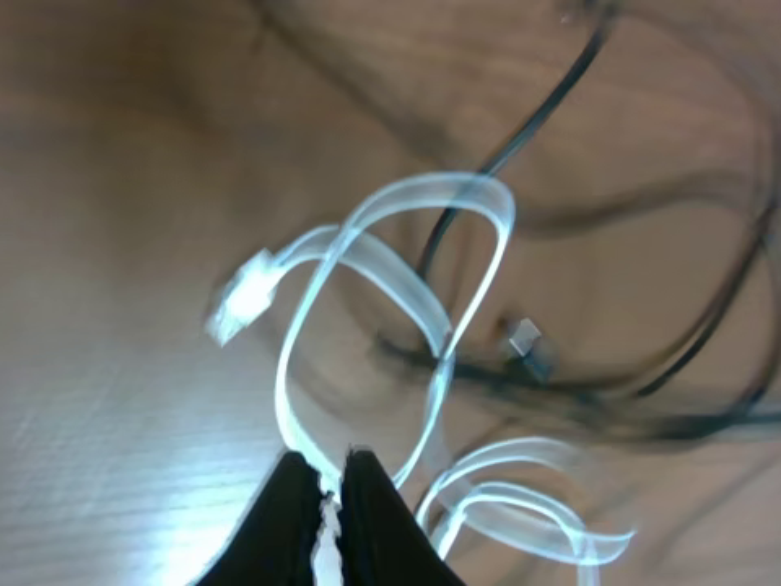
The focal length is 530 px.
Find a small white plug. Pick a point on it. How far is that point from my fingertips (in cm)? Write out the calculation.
Where the fingertips would meet: at (324, 480), depth ≈ 9.5 cm
Small white plug: at (248, 293), depth ≈ 20.8 cm
Forward = object depth - fingertip depth = 20.8 - 9.5 = 11.3 cm
Right of the fingertips ≈ -3.1 cm
Down from the fingertips ≈ -3.4 cm
Distance = sqrt(forward^2 + right^2 + down^2) = sqrt(11.3^2 + (-3.1)^2 + (-3.4)^2) = 12.2 cm
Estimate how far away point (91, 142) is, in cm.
18.7
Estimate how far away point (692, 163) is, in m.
0.271
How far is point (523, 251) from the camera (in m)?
0.244
